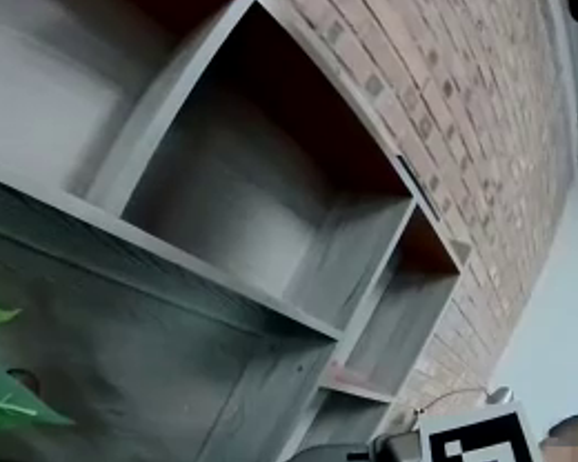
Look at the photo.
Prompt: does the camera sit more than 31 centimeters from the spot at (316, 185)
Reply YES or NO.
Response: YES

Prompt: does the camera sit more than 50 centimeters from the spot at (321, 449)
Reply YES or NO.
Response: NO

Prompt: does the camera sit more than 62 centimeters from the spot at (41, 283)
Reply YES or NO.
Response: NO

